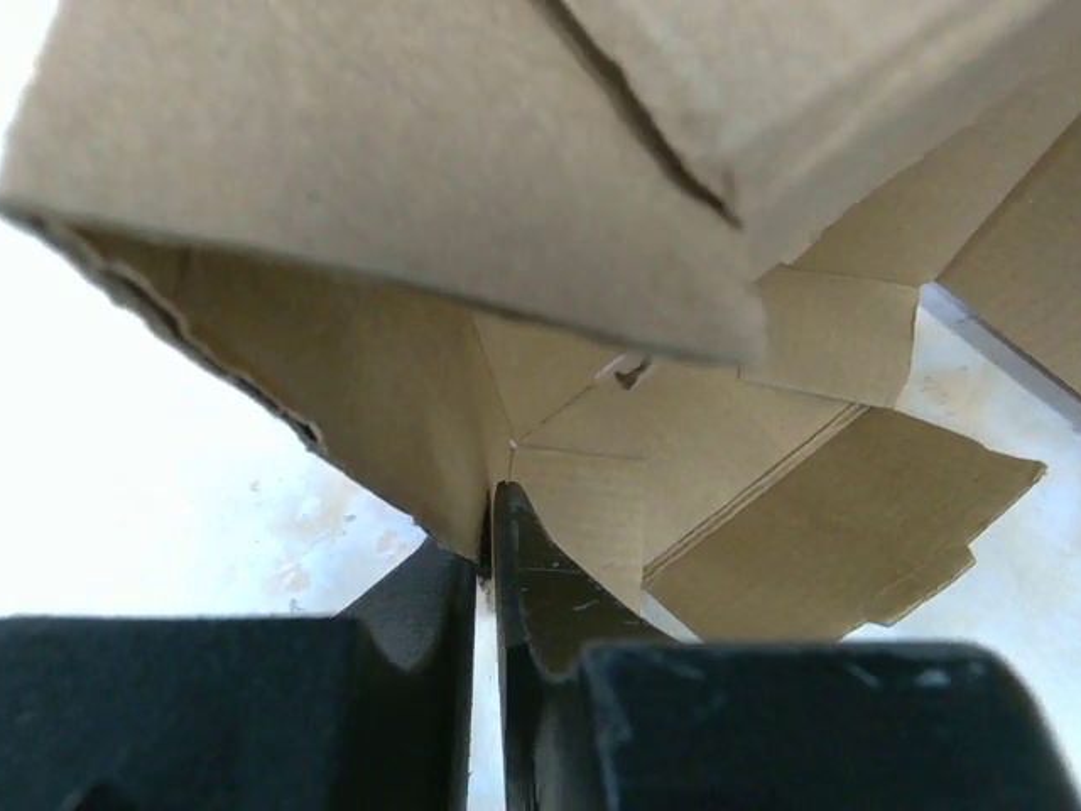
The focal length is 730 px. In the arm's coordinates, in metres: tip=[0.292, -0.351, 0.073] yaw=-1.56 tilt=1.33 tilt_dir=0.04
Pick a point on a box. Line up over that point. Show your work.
Box: at (416, 201)
Spot straight below the gripper: (489, 500)
Offset right in the image: about 0.006 m, after correcting for the viewing angle (in raw pixels, the point is left of the landing spot)
Offset up in the image: about -0.014 m, after correcting for the viewing angle (in raw pixels, the point is above the landing spot)
Image right, in the arm's axes = (cos(yaw), sin(yaw)) = (cos(-1.56), sin(-1.56)) = (0.011, -1.000)
Image up, in the arm's axes = (-sin(yaw), cos(yaw)) = (1.000, 0.011)
Move = offset right * image right + offset up * image up = 0.006 * (0.011, -1.000) + (-0.014) * (1.000, 0.011) = (-0.014, -0.006) m
Goal = tip + move = (0.292, -0.351) + (-0.014, -0.006) = (0.278, -0.357) m
Length of the move = sqrt((-0.014)^2 + (-0.006)^2) = 0.015 m
Already lined up (within 0.02 m)? 0.015 < 0.02, so yes
